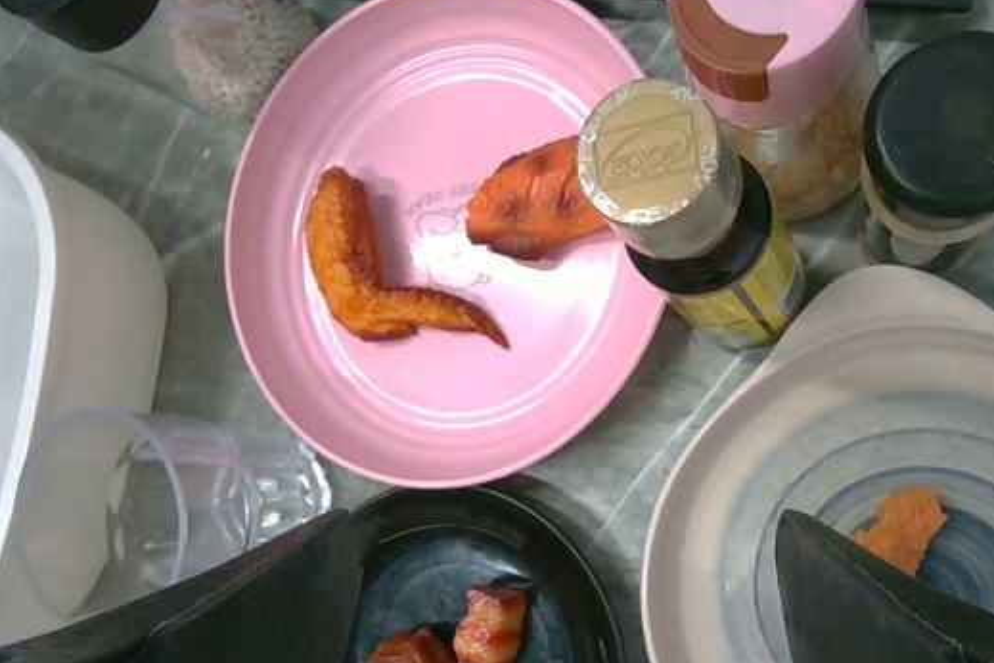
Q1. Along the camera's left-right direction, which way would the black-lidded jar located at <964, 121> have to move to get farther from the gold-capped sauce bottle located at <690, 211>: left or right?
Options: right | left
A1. right

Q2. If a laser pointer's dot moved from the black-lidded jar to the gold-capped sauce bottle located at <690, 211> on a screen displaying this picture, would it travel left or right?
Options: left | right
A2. left

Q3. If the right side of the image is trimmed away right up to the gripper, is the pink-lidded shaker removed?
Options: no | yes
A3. yes

